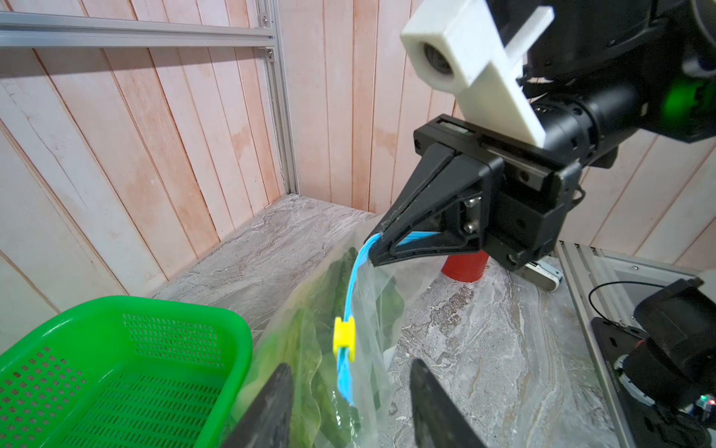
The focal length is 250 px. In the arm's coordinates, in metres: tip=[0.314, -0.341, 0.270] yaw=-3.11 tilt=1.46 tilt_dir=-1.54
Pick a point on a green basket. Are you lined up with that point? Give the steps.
Green basket: at (128, 374)
Where the gripper would land if lowered vertically: below the image
Gap right in the image ≈ -0.315 m
Gap up in the image ≈ 0.134 m
Image right, in the arm's axes = (cos(yaw), sin(yaw)) = (cos(-3.11), sin(-3.11)) = (-1.000, -0.032)
Image up, in the arm's axes = (-sin(yaw), cos(yaw)) = (0.032, -1.000)
Move = gap right × image right + gap up × image up = -0.315 × (-1.000, -0.032) + 0.134 × (0.032, -1.000) = (0.319, -0.124) m
Target = tip + move = (0.314, -0.341) + (0.319, -0.124) = (0.633, -0.465) m
Length of the move = √(0.319² + (-0.124)²) = 0.342 m
Lined up (within 0.02 m)? 0.342 ≥ 0.02, so no
